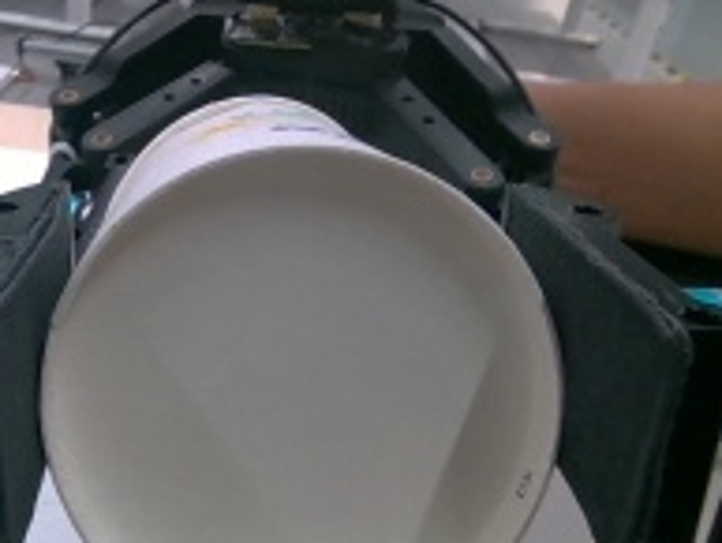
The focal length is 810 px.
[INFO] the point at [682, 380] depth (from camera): 3.2 inches
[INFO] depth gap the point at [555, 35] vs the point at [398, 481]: 132.4 inches
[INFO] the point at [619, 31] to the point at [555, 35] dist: 9.3 inches
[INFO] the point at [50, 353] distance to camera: 3.2 inches
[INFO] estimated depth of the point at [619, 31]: 134.8 inches
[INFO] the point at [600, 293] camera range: 3.6 inches
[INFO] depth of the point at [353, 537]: 3.5 inches
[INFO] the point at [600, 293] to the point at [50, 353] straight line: 2.3 inches
